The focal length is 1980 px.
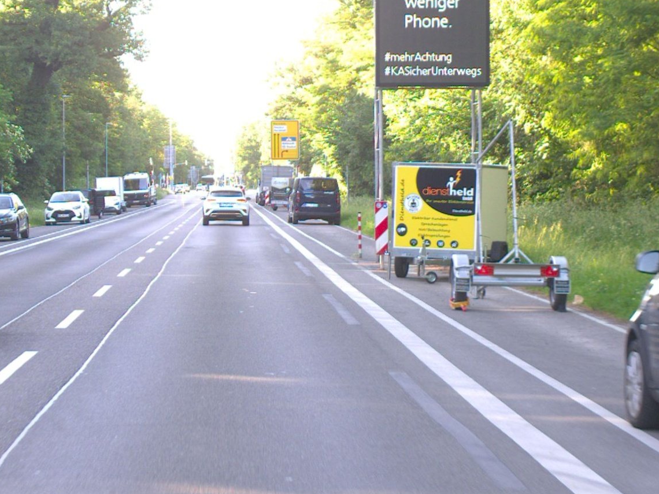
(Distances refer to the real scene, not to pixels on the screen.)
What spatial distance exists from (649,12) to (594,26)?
5.60 feet

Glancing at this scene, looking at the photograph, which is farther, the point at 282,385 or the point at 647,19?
the point at 647,19

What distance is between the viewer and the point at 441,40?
39291 mm

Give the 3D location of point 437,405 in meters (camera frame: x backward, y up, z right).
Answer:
(-13.85, -1.10, 0.75)

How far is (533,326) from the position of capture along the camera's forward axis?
886 inches

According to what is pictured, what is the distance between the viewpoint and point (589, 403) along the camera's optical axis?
14.5 m

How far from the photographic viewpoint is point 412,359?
1768 centimetres

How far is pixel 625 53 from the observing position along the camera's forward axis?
44842 mm

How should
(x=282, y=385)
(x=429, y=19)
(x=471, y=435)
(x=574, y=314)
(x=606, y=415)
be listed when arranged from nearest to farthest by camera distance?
(x=471, y=435)
(x=606, y=415)
(x=282, y=385)
(x=574, y=314)
(x=429, y=19)

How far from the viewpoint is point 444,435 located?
12.2 metres

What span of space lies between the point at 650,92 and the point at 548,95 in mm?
15497

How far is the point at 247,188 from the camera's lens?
250 ft

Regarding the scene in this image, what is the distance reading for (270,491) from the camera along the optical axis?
9899 millimetres

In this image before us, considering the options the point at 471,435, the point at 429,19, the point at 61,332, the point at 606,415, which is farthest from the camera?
the point at 429,19

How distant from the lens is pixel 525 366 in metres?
17.4

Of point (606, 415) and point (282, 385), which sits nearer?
point (606, 415)

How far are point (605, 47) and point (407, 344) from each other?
26.9 metres

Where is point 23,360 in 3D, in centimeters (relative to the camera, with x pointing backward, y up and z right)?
(-1699, -98, -264)

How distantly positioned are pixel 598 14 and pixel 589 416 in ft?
103

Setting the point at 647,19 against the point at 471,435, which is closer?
the point at 471,435

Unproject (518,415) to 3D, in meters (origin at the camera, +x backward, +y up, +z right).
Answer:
(-13.58, -1.14, 1.29)

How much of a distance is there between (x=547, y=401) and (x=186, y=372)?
3.11 m

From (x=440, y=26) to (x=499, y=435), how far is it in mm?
27514
